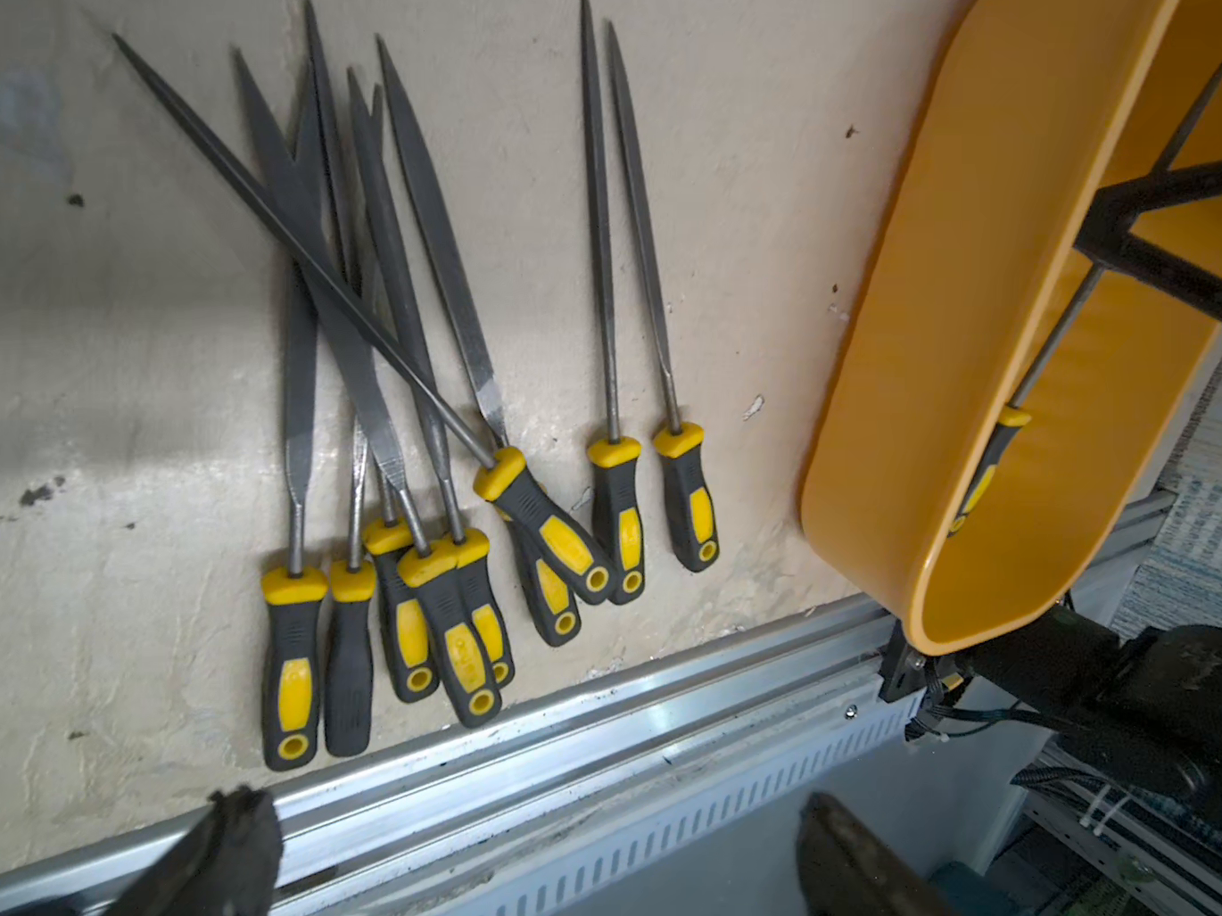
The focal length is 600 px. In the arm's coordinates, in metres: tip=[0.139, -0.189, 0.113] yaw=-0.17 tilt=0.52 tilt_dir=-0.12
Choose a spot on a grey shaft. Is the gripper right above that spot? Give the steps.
Grey shaft: at (619, 72)
Spot straight below the gripper: (376, 548)
Error right in the picture ≈ 0.080 m
Error up in the picture ≈ 0.110 m
Picture right, in the arm's axes = (cos(yaw), sin(yaw)) = (cos(-0.17), sin(-0.17)) = (0.986, -0.169)
Picture up, in the arm's axes = (-sin(yaw), cos(yaw)) = (0.169, 0.986)
Move = error right × picture right + error up × picture up = 0.080 × (0.986, -0.169) + 0.110 × (0.169, 0.986) = (0.097, 0.095) m
Target = tip + move = (0.139, -0.189) + (0.097, 0.095) = (0.236, -0.094) m
Length of the move = √(0.097² + 0.095²) = 0.136 m
Lined up (within 0.02 m)? 0.136 ≥ 0.02, so no
